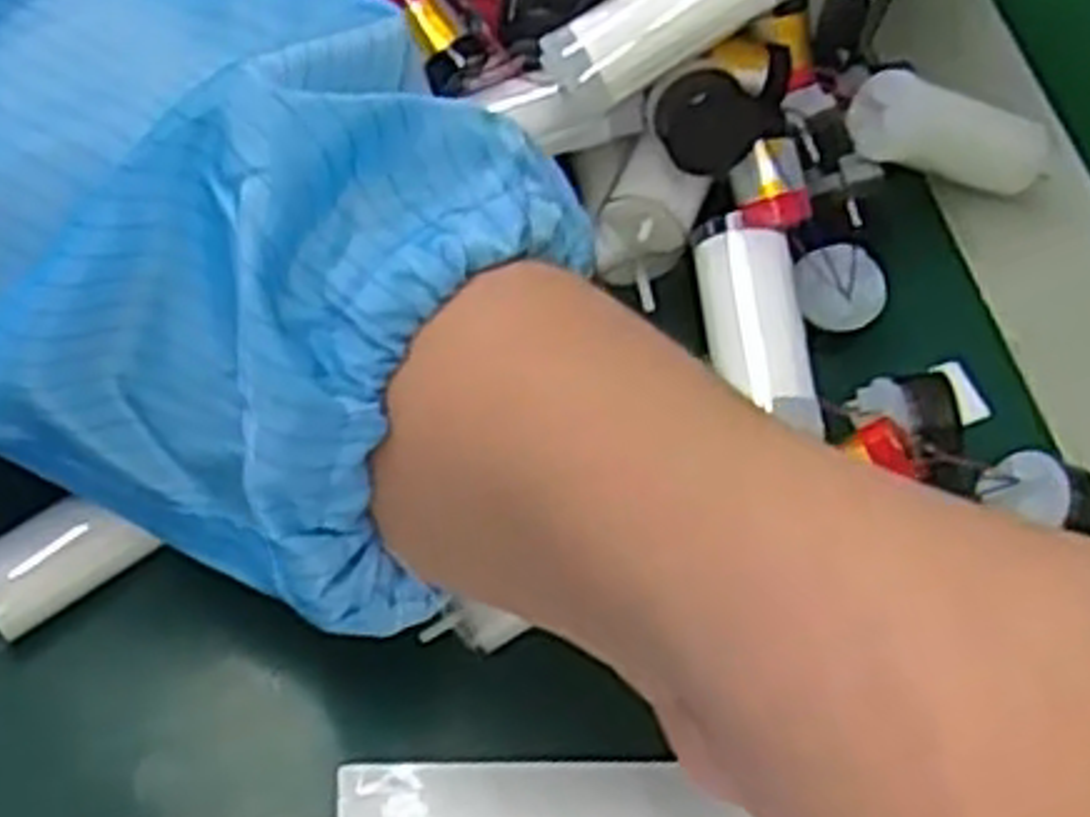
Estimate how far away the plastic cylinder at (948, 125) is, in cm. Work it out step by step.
Edge pixels: (848, 103), (1047, 168)
Actual size ≈ 5.0 cm
Size in pixels = √((1047 - 848)² + (168 - 103)²) = 209 px
Focal length ≈ 1420 px
Distance from the camera = focal length · actual size / size in pixels = 1420 · 5.0 / 209 = 34.0 cm
